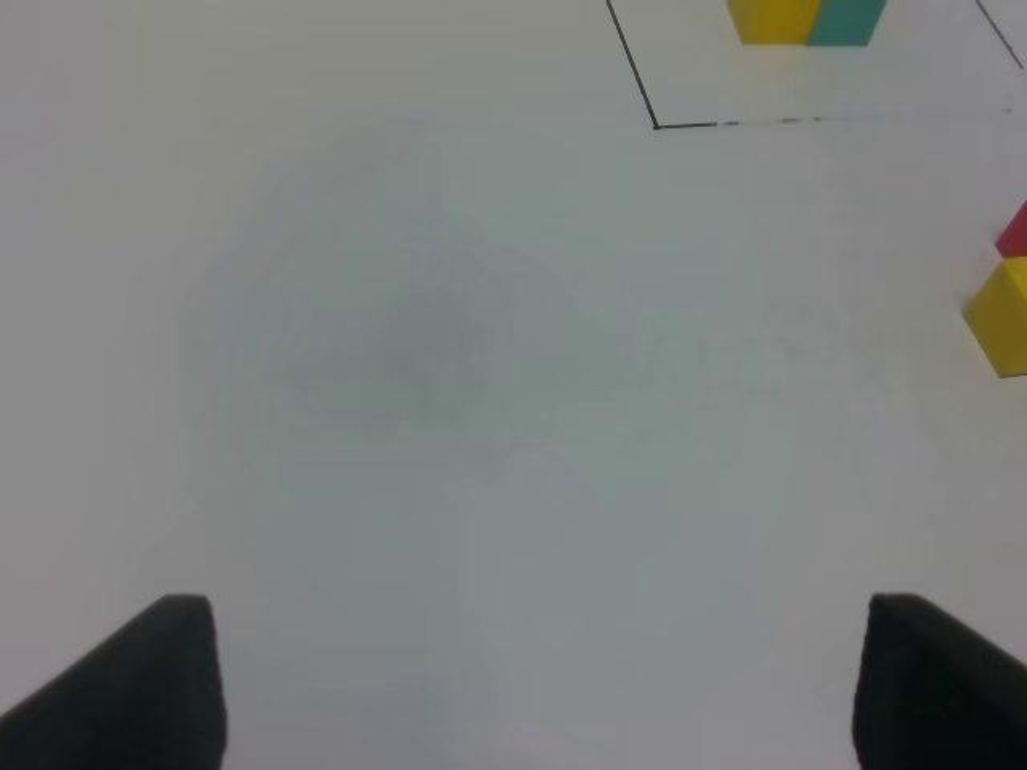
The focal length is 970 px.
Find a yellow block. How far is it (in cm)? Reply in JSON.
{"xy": [997, 316], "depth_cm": 43.6}
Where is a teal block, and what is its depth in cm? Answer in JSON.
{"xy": [851, 28], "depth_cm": 55.2}
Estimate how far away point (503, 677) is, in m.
0.343
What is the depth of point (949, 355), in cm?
44.5
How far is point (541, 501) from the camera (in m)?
0.383
